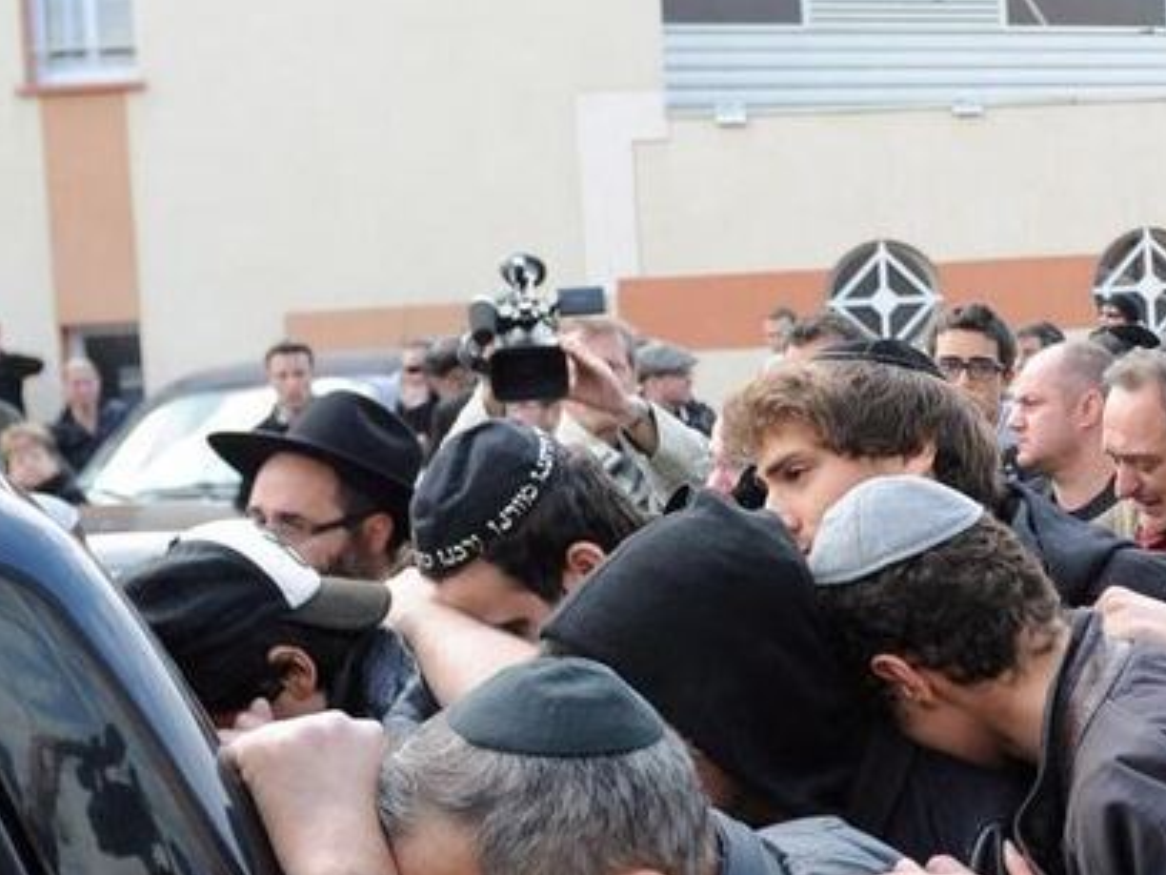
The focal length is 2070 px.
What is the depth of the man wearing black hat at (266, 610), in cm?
252.5
